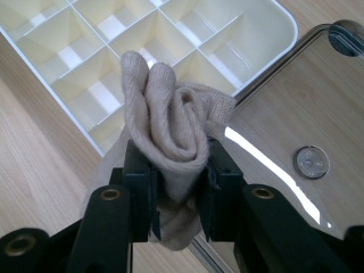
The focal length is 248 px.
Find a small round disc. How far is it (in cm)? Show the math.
Location: (313, 163)
Edges: (295, 162), (328, 162)
Size in pixels = 328 − 295 = 33 px
True size ≈ 3.6 cm
Distance = focal length × true size ÷ size in pixels = 248 × 3.6 ÷ 33 = 27.1 cm
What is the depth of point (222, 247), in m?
0.24
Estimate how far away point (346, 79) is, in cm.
28.2
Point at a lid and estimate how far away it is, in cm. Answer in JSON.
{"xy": [308, 141], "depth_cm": 26.5}
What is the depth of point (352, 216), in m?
0.25
